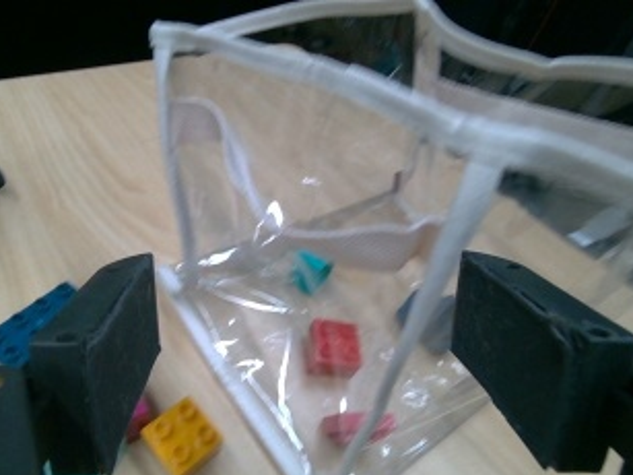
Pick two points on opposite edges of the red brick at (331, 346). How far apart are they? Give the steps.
Real span ≈ 3.6 cm
Endpoints: (331, 321), (331, 376)
Span in the image = 376 − 321 = 55 px
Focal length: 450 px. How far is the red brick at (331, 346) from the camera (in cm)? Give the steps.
Distance from the camera = focal length × real span / span in the image = 450 × 3.6 / 55 = 29.5 cm
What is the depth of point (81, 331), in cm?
6.7
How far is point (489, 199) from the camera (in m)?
0.131
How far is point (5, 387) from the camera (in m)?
0.062
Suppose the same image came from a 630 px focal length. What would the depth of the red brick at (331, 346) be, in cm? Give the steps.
Distance from the camera = focal length × real span / span in the image = 630 × 3.6 / 55 = 41.2 cm
